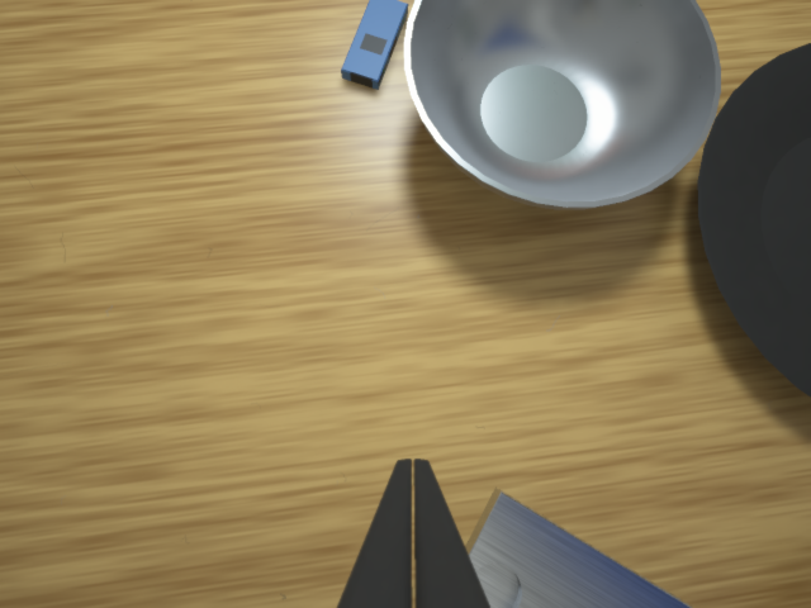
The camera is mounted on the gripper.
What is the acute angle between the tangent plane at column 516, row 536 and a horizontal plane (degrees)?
0 deg
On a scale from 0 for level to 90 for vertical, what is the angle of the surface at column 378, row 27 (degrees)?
0 deg
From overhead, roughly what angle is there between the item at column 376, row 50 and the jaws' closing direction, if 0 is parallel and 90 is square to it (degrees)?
72 deg
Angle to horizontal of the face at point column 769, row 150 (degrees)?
18 deg
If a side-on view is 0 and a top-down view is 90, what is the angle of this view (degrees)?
79 deg
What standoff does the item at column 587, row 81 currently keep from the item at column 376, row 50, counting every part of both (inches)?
1.3 inches
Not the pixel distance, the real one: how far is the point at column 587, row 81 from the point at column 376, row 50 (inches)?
5.4 inches
